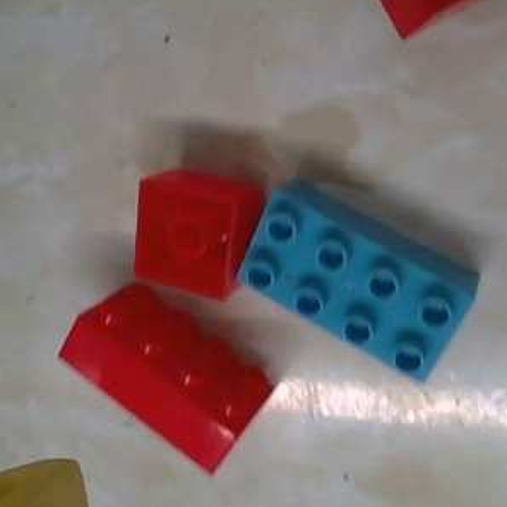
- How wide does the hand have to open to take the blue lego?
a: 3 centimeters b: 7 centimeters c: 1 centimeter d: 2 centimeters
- a
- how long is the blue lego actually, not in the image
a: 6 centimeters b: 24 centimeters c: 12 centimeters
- a
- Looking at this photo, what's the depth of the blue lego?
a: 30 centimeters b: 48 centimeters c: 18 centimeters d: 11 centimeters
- c
